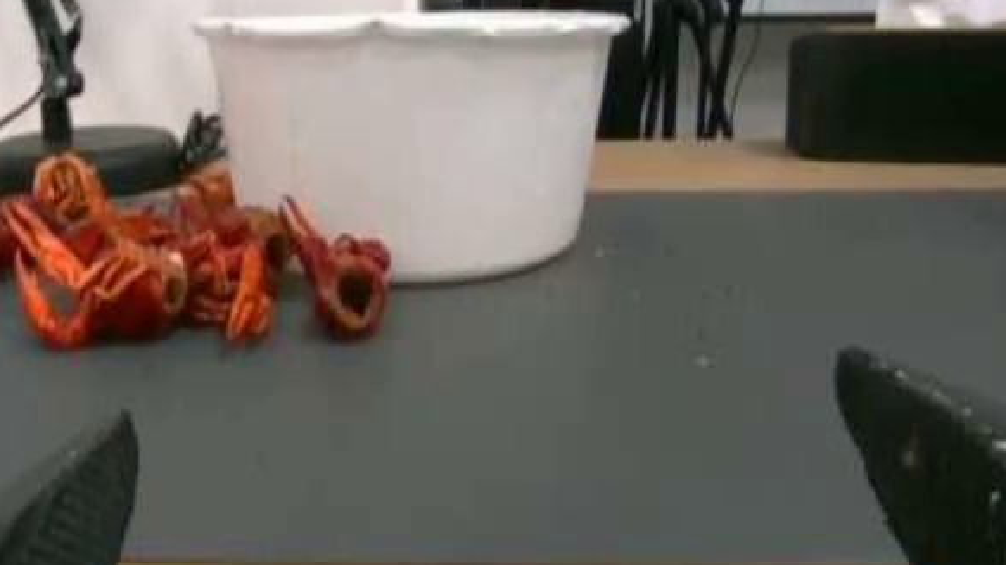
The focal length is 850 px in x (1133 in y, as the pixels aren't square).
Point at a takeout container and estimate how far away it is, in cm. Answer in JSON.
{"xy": [426, 130], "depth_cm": 36.6}
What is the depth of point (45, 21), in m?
0.629
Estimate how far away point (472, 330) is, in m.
0.345
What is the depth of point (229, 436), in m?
0.269
